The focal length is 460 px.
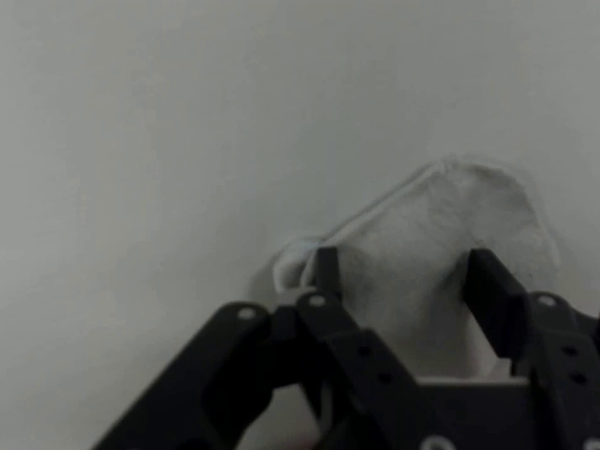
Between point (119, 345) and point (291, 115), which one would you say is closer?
point (291, 115)

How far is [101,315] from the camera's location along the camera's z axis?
0.590 feet

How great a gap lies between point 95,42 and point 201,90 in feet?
0.12

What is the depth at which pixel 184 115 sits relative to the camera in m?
0.16

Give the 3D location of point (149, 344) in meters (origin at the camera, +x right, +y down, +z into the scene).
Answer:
(-0.060, 0.048, 0.185)

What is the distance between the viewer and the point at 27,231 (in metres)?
0.17

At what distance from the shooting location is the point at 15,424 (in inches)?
7.62

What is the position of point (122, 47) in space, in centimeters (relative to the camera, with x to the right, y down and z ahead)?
(-5.7, -5.7, 15.0)

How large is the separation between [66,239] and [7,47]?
0.07 m

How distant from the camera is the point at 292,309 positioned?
0.427 ft

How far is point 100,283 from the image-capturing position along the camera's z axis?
17.6 centimetres

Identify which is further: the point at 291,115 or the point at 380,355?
the point at 291,115

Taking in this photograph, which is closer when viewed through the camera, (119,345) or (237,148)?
(237,148)

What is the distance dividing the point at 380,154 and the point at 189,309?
0.308 ft

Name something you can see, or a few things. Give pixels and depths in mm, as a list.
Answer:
- white table (104, 157): 161 mm

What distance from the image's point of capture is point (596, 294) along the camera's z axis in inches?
7.45

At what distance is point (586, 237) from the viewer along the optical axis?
0.18m

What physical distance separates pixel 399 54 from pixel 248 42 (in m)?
0.05
